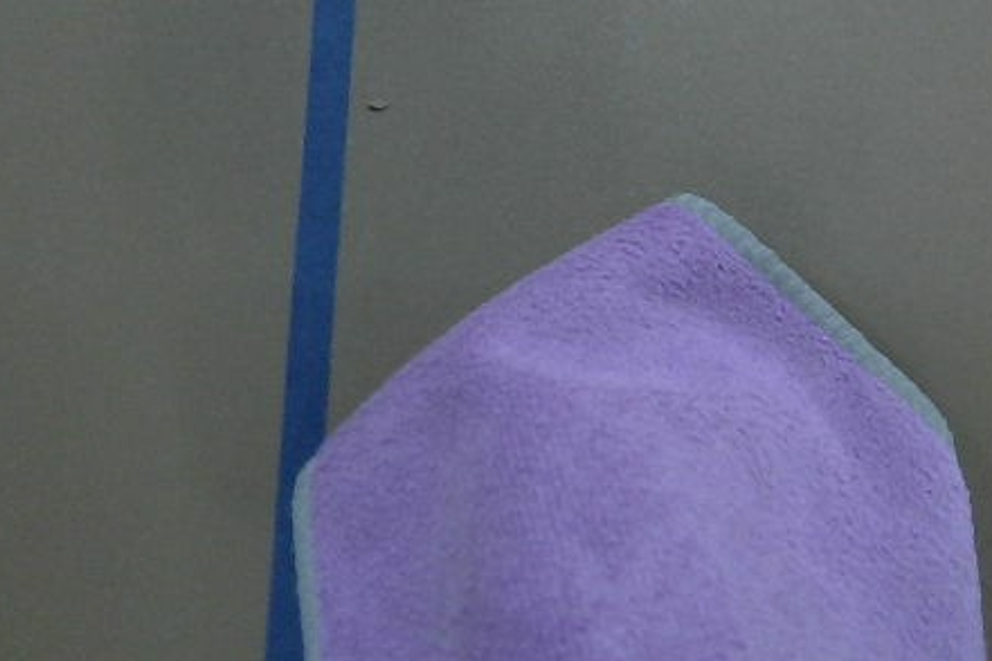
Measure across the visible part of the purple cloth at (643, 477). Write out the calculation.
Actual span ~ 14.3 cm
Edges: (302, 477), (961, 477)
Span in pixels = 961 - 302 = 659 px
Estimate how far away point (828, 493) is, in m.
0.22
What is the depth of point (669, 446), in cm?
19.4
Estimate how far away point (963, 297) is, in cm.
24.6
